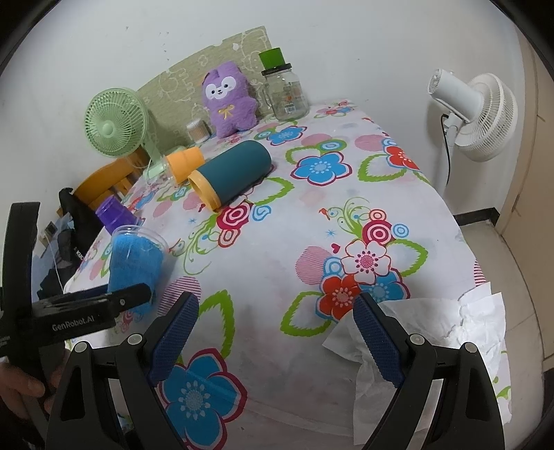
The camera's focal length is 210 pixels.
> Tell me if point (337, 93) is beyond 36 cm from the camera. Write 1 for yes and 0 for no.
1
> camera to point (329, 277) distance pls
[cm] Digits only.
16.4
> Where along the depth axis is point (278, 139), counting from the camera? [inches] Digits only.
15.4
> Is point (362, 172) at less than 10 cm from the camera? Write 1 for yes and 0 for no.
0
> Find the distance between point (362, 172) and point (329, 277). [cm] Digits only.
14.8
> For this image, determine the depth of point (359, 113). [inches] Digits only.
15.1
